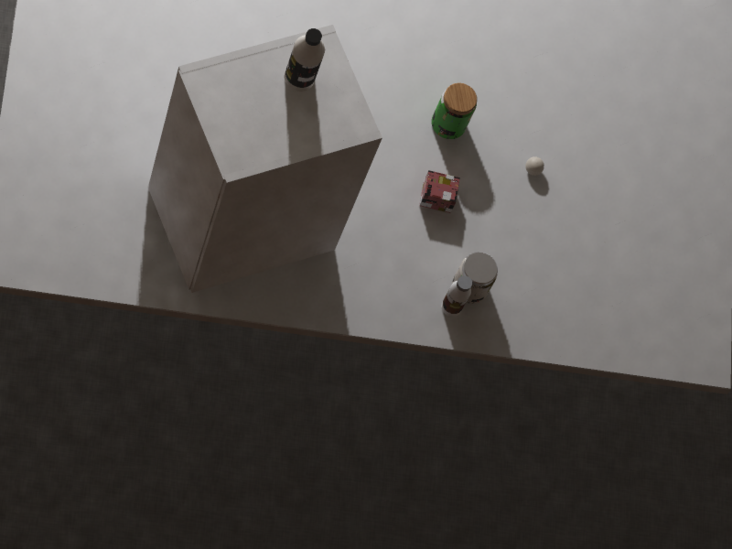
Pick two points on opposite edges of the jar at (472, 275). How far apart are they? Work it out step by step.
Actual span ≈ 7.8 cm
Opposite edges: (459, 268), (492, 286)
Span in the image = sqrt((492 - 459)^2 + (286 - 268)^2) = 38 px
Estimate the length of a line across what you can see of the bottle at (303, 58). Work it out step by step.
Actual span ≈ 5.6 cm
Opposite edges: (291, 54), (319, 64)
Span in the image = sqrt((319 - 291)^2 + (64 - 54)^2) = 30 px
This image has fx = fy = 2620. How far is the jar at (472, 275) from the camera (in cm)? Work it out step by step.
Depth = focal length * actual span / span in the image = 2620 * 7.8 / 38 = 537.8 cm
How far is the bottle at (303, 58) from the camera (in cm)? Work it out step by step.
Depth = focal length * actual span / span in the image = 2620 * 5.6 / 30 = 489.1 cm
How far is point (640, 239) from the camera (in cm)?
558.5
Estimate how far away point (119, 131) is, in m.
5.460
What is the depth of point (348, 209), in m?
5.257
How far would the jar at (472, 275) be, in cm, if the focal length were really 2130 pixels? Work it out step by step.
Depth = focal length * actual span / span in the image = 2130 * 7.8 / 38 = 437.2 cm
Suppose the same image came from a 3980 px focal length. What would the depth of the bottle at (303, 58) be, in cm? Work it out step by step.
Depth = focal length * actual span / span in the image = 3980 * 5.6 / 30 = 742.9 cm
